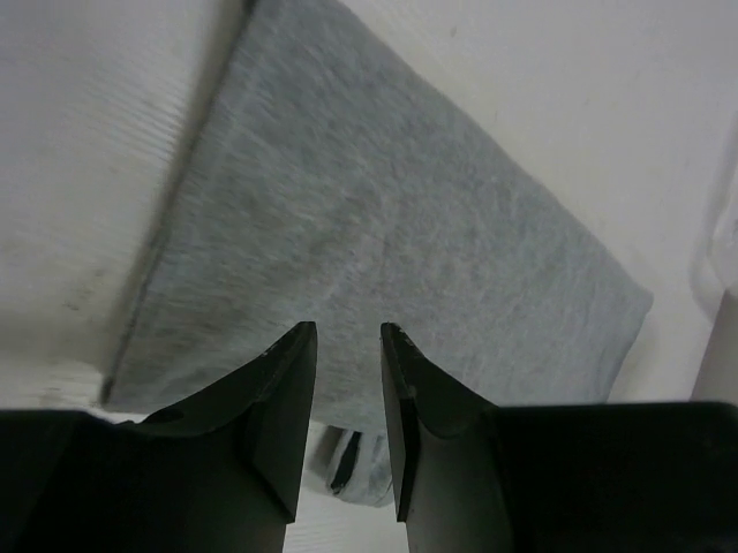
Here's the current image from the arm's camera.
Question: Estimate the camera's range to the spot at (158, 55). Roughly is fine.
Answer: ~143mm

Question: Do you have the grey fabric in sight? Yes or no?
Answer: yes

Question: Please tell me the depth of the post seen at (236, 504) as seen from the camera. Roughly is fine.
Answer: I can't tell, because I don't see any post.

